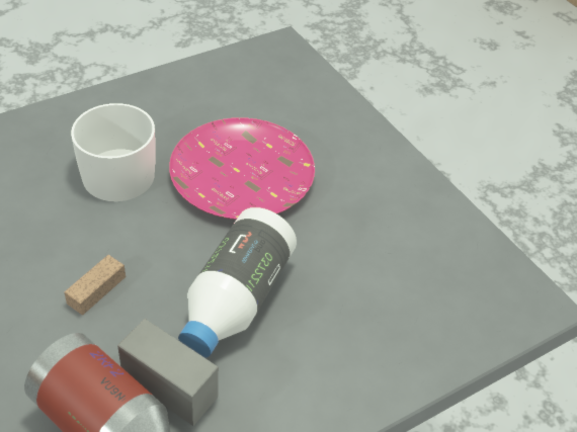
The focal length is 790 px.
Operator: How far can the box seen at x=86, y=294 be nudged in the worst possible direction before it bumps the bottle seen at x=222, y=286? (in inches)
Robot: 2.8 inches.
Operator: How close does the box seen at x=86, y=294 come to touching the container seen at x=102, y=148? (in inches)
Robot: 3.2 inches.
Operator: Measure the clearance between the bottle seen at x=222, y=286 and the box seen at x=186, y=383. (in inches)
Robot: 0.4 inches.
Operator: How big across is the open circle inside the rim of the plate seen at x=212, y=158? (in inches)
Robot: 5.7 inches.
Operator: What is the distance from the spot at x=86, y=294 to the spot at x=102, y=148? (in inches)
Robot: 7.7 inches.
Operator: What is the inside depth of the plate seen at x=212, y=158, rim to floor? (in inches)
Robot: 0.5 inches.
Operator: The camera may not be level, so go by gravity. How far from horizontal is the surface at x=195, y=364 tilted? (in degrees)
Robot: 0°.
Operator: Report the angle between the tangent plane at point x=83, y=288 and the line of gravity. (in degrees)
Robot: 90°.
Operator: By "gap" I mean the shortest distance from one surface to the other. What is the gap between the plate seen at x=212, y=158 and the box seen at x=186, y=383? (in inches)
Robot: 6.0 inches.
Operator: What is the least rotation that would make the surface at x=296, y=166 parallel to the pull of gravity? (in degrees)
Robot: 70°.
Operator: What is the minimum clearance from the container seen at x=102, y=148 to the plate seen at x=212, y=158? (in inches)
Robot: 0.6 inches.
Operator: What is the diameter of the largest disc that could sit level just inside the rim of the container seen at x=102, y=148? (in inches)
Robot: 3.0 inches.
